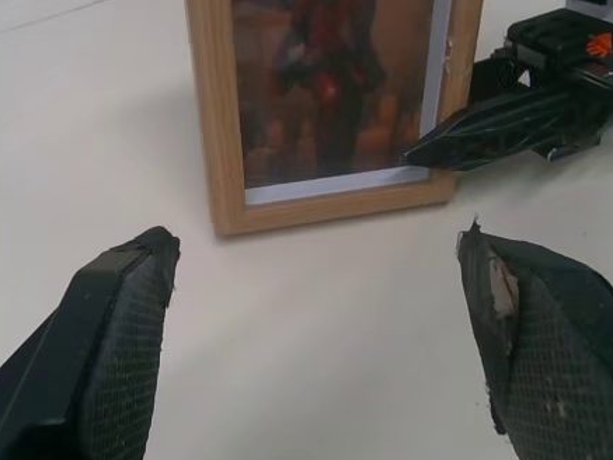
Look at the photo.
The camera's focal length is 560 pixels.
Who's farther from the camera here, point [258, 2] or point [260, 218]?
Point [260, 218]
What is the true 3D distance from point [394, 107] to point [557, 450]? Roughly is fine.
18 cm
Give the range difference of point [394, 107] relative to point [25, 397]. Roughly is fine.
18 cm
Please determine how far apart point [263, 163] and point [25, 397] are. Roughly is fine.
18 cm
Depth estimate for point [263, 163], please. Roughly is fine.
24 cm
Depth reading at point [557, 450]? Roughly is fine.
7 cm
